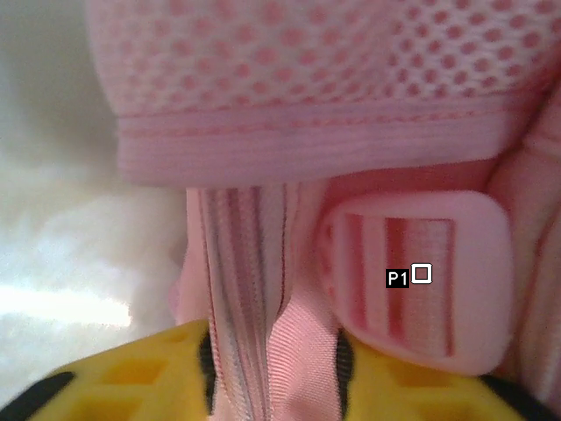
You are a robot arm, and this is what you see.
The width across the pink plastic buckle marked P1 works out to 3.3 centimeters.
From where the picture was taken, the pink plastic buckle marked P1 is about 6.2 centimeters away.
